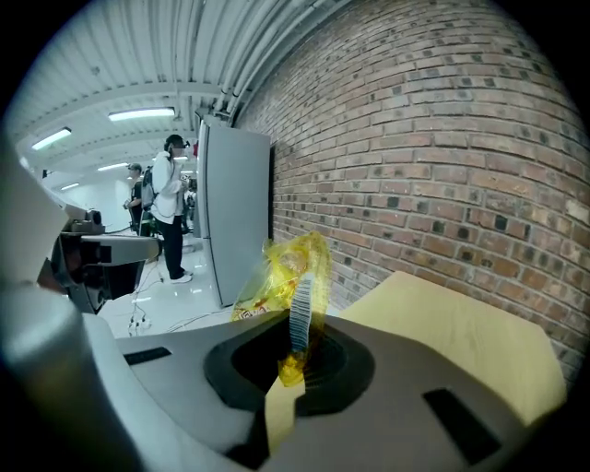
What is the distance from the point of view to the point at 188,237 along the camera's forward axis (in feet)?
10.38

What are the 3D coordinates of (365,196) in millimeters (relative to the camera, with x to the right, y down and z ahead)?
(299, -185, 543)

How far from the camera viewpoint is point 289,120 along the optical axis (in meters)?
0.87

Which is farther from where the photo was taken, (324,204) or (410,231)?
(324,204)

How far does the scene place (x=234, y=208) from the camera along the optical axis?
1.01 meters

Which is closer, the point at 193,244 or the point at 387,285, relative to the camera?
the point at 387,285

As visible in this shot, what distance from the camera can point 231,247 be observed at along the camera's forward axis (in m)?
1.07

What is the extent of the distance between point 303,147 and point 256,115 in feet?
4.03

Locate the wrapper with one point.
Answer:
(288,274)

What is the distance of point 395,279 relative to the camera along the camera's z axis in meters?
0.40

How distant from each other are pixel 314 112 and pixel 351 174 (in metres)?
0.51

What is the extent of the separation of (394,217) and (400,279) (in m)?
0.23

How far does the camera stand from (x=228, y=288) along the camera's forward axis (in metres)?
1.13

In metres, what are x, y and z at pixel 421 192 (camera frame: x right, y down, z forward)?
(0.427, -0.162, 0.361)

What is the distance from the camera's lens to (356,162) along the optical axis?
21.42 inches

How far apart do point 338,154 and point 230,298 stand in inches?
54.11

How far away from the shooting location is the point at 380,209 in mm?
501
